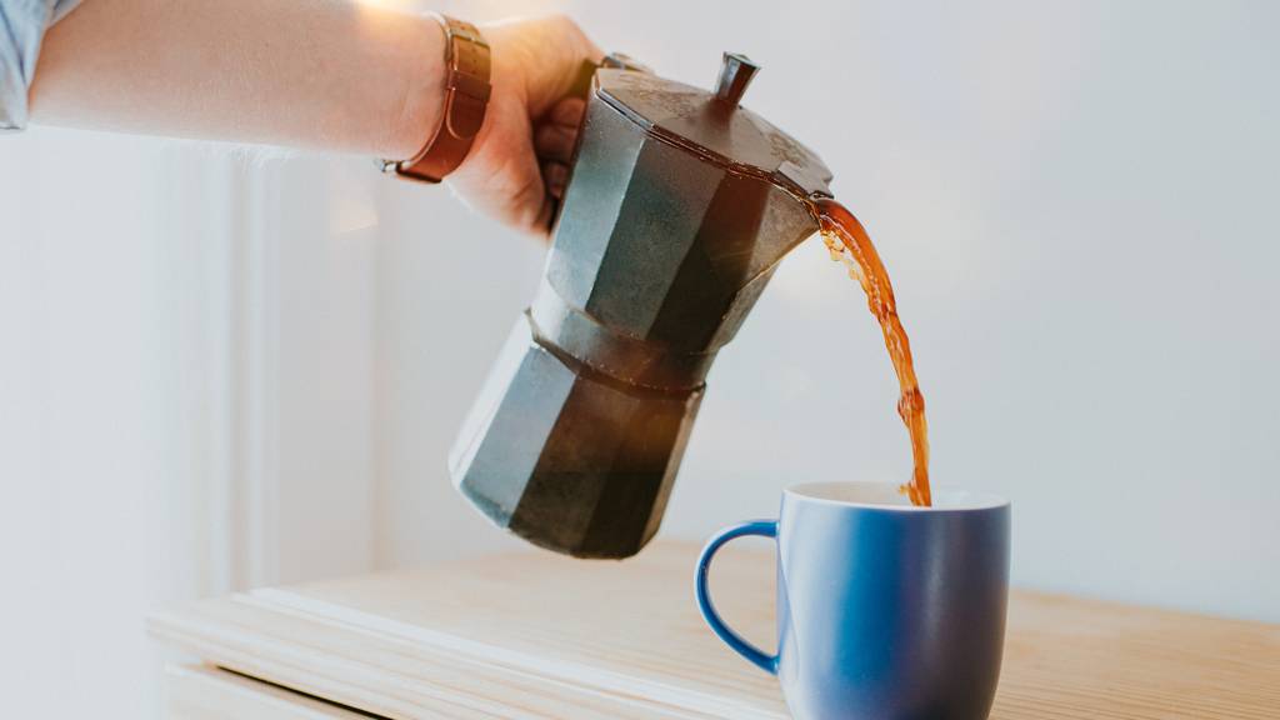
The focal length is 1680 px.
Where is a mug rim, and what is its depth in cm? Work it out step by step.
Pixel: (945, 494)
Edges: (784, 491), (1009, 504)
Size in the image = sqrt((1009 - 784)^2 + (504 - 491)^2) = 225 px
Actual size ≈ 8.1 cm
Depth = focal length * actual size / size in the image = 1680 * 8.1 / 225 = 60.5 cm
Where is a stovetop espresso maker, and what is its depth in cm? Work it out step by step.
Pixel: (634, 308)
Edges: (534, 543), (745, 58)
Size in the image = sqrt((745 - 534)^2 + (543 - 58)^2) = 529 px
Actual size ≈ 20.1 cm
Depth = focal length * actual size / size in the image = 1680 * 20.1 / 529 = 63.8 cm
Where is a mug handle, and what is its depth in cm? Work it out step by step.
Pixel: (706, 599)
Edges: (729, 526), (739, 654)
Size in the image = sqrt((739 - 729)^2 + (654 - 526)^2) = 128 px
Actual size ≈ 4.6 cm
Depth = focal length * actual size / size in the image = 1680 * 4.6 / 128 = 60.4 cm
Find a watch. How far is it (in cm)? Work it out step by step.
Pixel: (455, 108)
Edges: (429, 183), (478, 30)
Size in the image = sqrt((478 - 429)^2 + (183 - 30)^2) = 161 px
Actual size ≈ 6.7 cm
Depth = focal length * actual size / size in the image = 1680 * 6.7 / 161 = 69.9 cm
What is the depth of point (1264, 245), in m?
0.77
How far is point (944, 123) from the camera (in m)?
0.86
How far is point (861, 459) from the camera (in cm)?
89.7
